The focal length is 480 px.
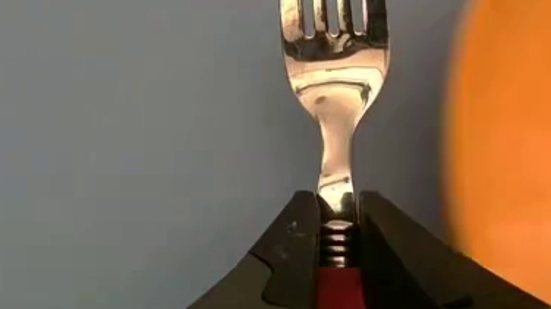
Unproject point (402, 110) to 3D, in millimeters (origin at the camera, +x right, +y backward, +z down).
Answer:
(42, -155, -15)

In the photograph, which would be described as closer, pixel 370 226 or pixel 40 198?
pixel 370 226

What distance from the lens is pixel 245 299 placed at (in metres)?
0.062

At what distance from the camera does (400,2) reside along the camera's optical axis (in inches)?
6.59

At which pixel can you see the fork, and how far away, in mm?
(328,32), 112 mm

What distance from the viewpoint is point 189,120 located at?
0.465ft

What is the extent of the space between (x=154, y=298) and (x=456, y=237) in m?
0.080

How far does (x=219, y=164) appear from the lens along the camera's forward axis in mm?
139

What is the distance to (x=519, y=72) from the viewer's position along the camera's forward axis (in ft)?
0.492

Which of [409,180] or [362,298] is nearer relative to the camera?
[362,298]

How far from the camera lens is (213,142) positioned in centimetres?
14.1

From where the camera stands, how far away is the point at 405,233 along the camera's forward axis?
81 mm

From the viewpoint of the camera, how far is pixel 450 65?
0.164m

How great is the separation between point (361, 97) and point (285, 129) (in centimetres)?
4.3

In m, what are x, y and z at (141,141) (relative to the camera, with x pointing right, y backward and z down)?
(-0.038, -0.137, -0.004)

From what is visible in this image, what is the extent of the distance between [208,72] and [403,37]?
69 mm

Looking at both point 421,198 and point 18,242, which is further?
point 421,198
